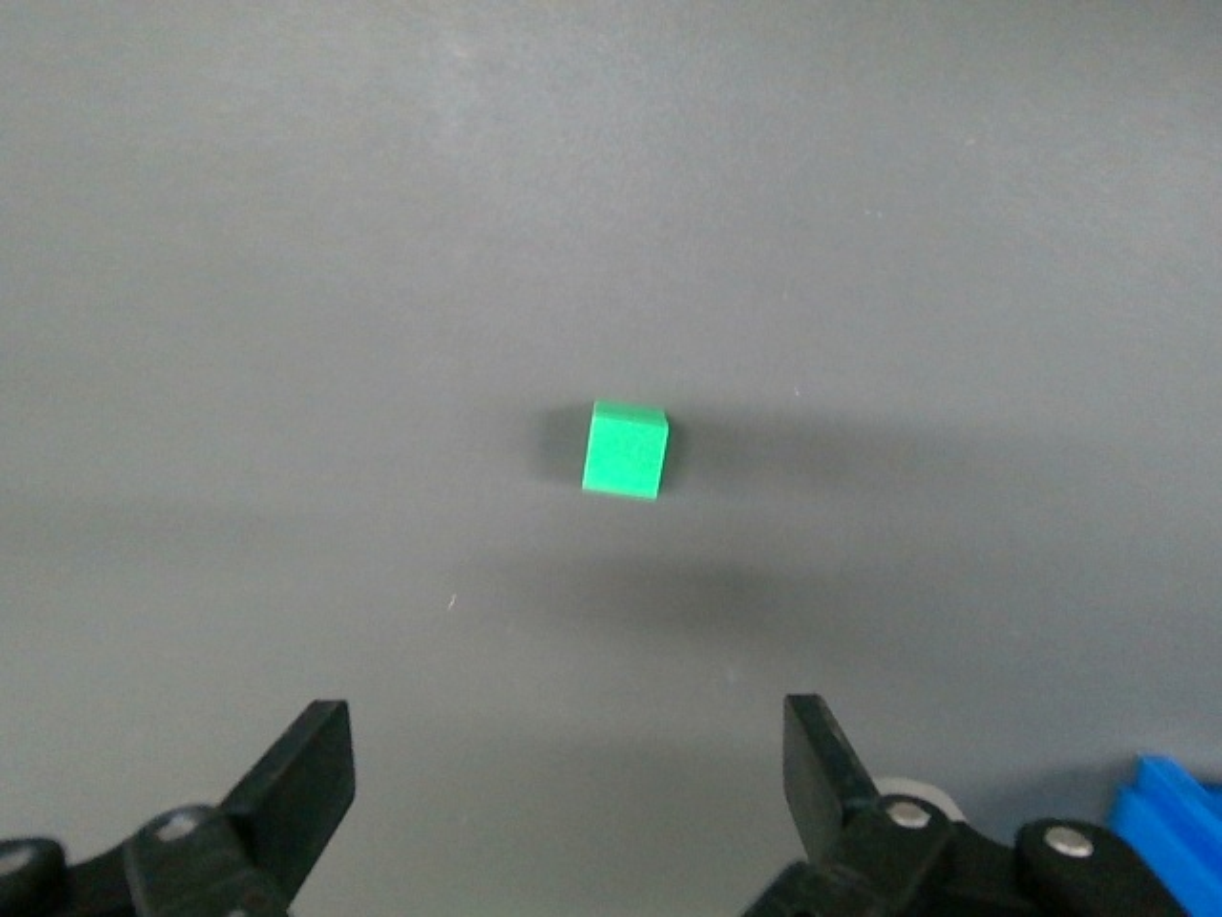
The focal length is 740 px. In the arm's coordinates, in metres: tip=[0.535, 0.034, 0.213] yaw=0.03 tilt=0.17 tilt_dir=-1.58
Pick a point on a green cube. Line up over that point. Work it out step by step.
Green cube: pixel (627, 451)
Spot straight below the gripper: (599, 480)
Error right in the picture: about 0.015 m
Error up in the picture: about 0.022 m
Picture right, in the arm's axes = (cos(yaw), sin(yaw)) = (cos(0.03), sin(0.03)) = (1.000, 0.030)
Picture up, in the arm's axes = (-sin(yaw), cos(yaw)) = (-0.030, 1.000)
Move = error right * picture right + error up * picture up = 0.015 * (1.000, 0.030) + 0.022 * (-0.030, 1.000) = (0.014, 0.022) m
Goal = tip + move = (0.535, 0.034) + (0.014, 0.022) = (0.549, 0.056) m
Length of the move = sqrt(0.014^2 + 0.022^2) = 0.026 m
Lined up before moving (within 0.02 m)? 0.026 >= 0.02, so no
